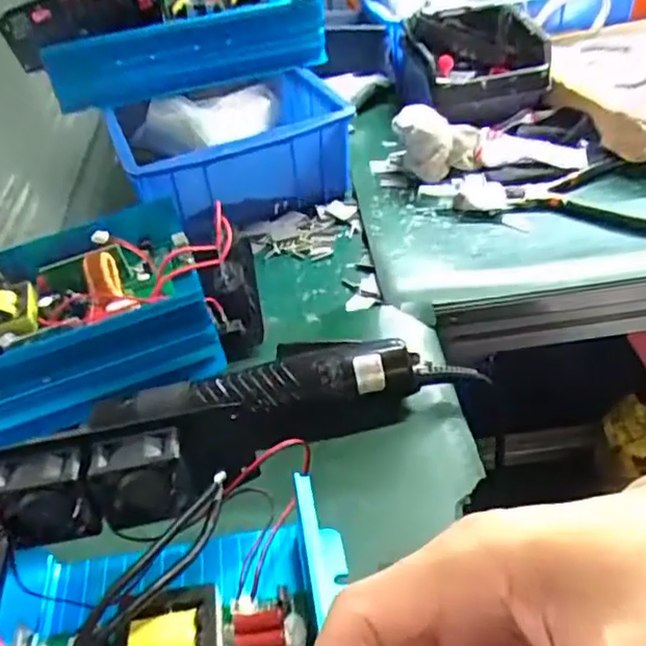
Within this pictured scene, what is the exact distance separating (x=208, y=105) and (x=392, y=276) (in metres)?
0.244

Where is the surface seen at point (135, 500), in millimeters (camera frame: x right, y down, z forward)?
(-83, 79, 272)

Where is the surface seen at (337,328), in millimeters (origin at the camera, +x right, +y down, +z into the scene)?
(10, 4, 455)

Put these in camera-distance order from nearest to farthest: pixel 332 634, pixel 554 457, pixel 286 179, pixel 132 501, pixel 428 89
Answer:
pixel 332 634 → pixel 132 501 → pixel 286 179 → pixel 428 89 → pixel 554 457

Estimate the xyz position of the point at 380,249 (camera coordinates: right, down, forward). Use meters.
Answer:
(0.046, -0.060, 0.516)

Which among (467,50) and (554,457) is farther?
(554,457)

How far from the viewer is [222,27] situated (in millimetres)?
557

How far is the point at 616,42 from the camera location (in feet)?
2.245

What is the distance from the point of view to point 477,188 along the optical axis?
0.552 m

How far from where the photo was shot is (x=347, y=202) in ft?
1.881

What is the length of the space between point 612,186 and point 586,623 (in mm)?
462

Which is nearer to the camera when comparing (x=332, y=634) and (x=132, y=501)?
(x=332, y=634)

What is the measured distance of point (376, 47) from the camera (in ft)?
2.358

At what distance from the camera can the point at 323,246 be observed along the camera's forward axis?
530 mm

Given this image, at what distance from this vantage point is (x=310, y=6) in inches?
22.42

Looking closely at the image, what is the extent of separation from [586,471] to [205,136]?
0.832 meters

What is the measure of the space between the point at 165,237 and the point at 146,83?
169mm

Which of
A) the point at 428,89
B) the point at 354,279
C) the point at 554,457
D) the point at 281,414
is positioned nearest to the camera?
the point at 281,414

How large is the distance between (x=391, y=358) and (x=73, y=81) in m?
0.391

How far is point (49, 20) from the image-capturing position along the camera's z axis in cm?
52.4

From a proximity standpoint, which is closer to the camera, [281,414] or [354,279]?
[281,414]

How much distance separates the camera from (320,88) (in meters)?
0.548

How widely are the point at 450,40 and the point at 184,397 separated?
469 millimetres
